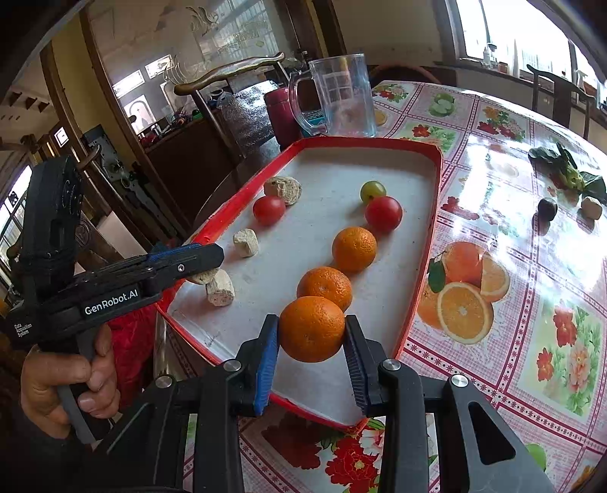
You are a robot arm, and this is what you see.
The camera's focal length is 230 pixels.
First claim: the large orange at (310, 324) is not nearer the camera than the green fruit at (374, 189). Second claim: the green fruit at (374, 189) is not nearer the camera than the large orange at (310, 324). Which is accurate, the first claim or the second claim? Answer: The second claim.
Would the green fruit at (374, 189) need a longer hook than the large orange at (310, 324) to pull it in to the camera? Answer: Yes.
